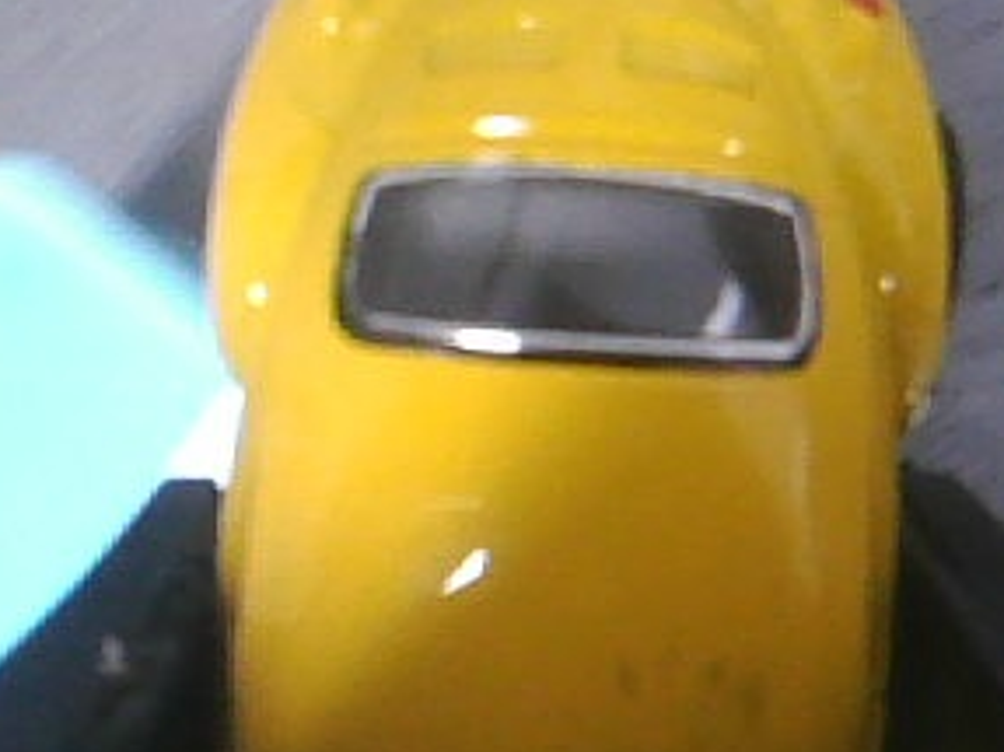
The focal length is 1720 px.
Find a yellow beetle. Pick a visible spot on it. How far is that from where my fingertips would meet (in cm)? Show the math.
Where the fingertips would meet: pixel (545, 689), depth ≈ 11.6 cm
Yellow beetle: pixel (585, 225), depth ≈ 9.0 cm
Forward = object depth − fingertip depth = 9.0 − 11.6 = -2.6 cm
Right of the fingertips ≈ 0.2 cm
Down from the fingertips ≈ -3.2 cm
Distance = √(forward² + right² + down²) = √((-2.6)² + 0.2² + (-3.2)²) = 4.1 cm
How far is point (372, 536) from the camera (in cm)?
8.4
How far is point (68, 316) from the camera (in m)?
0.284
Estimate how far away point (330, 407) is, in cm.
8.7
